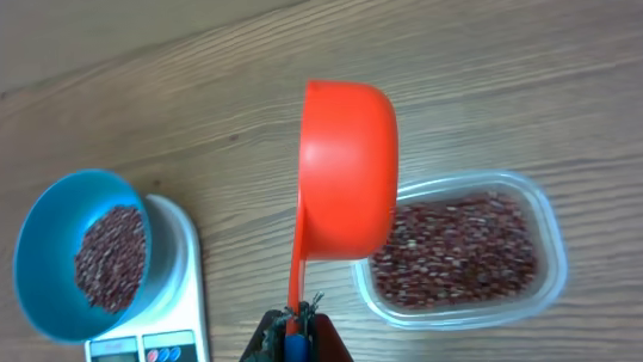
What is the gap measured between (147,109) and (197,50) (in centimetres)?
10.3

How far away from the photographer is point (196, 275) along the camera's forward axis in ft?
1.370

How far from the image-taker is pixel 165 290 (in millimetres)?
401

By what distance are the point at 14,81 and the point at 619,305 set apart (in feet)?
2.645

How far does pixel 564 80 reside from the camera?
1.274 ft

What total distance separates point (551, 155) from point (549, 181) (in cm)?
2.5

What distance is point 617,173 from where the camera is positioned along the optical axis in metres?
0.359

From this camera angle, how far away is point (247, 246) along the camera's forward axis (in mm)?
432

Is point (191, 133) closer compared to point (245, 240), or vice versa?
point (245, 240)

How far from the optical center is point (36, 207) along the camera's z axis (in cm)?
38.9

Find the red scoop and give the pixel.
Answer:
(345,167)

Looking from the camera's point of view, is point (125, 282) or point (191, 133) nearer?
point (125, 282)

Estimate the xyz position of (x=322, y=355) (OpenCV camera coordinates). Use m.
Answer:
(0.000, 0.032, 0.069)

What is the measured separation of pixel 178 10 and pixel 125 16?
0.067 m

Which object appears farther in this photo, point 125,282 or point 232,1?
point 232,1

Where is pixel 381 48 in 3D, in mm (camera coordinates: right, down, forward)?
(67, -150, 445)

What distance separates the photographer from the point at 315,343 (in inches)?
2.94

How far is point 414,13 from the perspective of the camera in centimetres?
44.4
